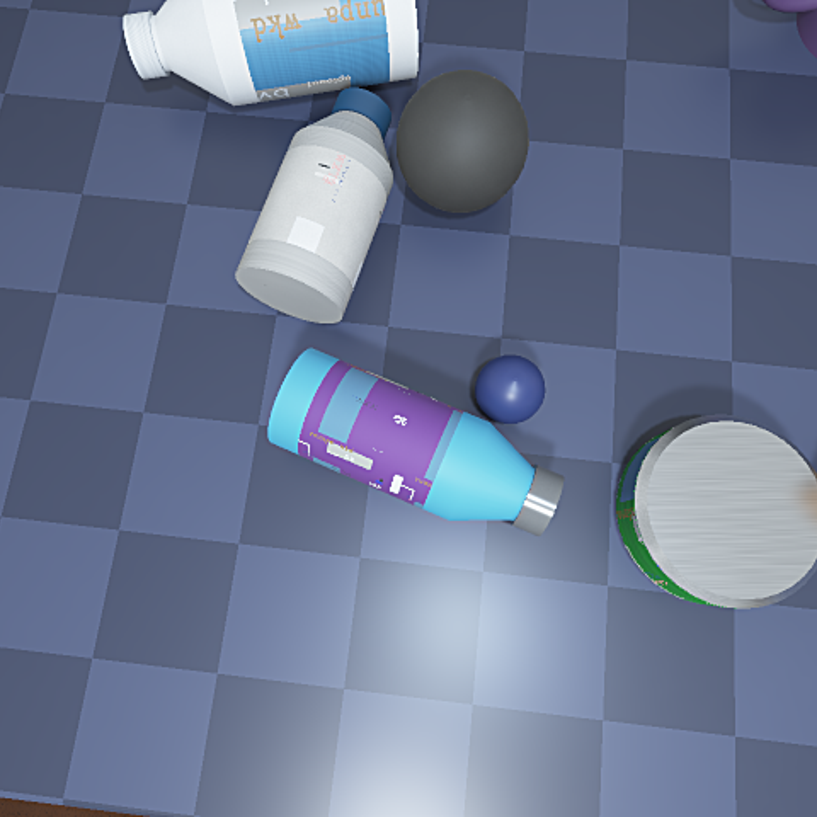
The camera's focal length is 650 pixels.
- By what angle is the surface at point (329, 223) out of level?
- 27°
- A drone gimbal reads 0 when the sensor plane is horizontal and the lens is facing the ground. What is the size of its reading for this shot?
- 14°
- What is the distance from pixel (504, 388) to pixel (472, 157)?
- 108 millimeters
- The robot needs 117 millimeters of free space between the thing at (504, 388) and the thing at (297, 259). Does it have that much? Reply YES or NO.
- NO
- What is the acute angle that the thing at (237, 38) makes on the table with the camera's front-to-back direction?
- 79°
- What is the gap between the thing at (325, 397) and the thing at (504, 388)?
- 6 millimeters
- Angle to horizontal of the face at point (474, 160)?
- 49°
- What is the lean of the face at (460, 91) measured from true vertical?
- 80°
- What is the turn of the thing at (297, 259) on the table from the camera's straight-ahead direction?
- 18°
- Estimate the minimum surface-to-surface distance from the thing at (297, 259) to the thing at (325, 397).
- 21 millimeters
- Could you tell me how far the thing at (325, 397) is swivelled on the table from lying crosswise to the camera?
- 23°
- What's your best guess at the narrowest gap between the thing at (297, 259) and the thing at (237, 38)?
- 12 millimeters
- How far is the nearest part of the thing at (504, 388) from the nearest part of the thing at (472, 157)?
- 77 millimeters
